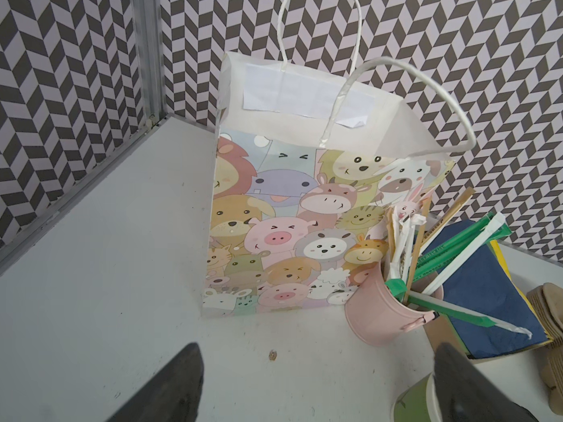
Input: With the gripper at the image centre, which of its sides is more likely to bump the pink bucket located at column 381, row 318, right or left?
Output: right
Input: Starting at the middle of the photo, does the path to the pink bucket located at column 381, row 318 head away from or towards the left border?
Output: away from
